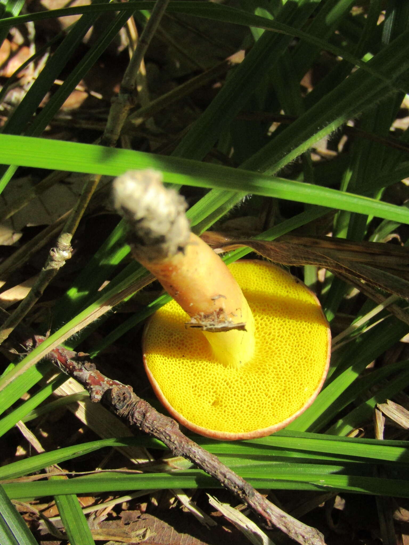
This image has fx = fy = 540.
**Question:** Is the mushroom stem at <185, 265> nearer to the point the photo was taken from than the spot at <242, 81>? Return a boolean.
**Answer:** True

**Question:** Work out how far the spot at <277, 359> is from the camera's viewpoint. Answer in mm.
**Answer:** I'd estimate 139 mm.

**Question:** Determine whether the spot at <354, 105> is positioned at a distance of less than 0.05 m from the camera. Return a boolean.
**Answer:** False

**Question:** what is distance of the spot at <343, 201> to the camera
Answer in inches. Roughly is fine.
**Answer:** The depth is 4 in.

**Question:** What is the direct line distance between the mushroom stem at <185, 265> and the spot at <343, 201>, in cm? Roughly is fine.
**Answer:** About 3 cm, straight-line.

